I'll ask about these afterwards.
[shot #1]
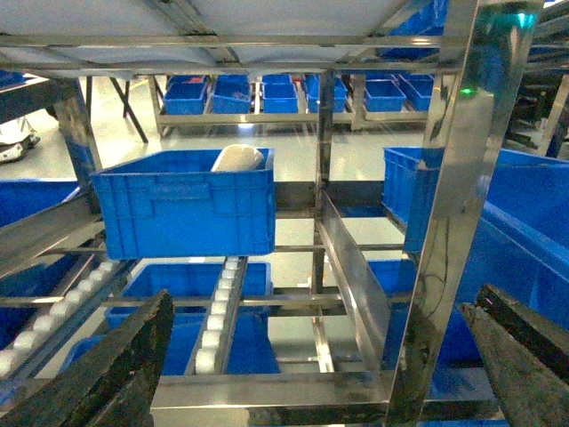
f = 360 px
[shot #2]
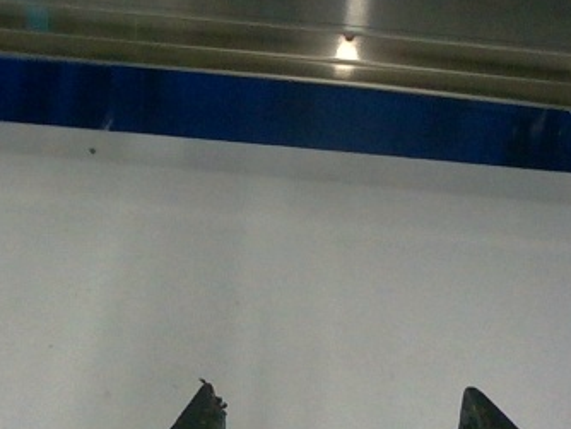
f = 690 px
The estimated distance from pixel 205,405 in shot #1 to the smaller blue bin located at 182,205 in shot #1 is 36 cm.
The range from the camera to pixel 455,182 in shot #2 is 49 cm.
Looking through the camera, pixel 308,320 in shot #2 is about 39 cm away.
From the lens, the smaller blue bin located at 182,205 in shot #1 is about 63 cm away.
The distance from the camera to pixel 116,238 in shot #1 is 65 cm.
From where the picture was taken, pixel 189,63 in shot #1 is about 66 cm away.
